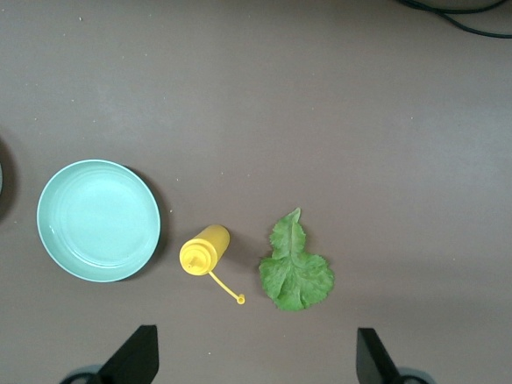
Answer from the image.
If the image were rotated by 180 degrees, would the leaf lie to the left or right of the yellow squeeze bottle at (203, 250)? Answer: left
After rotating the image 360 degrees, is the leaf on the right or left of the yellow squeeze bottle at (203, 250)? Answer: right
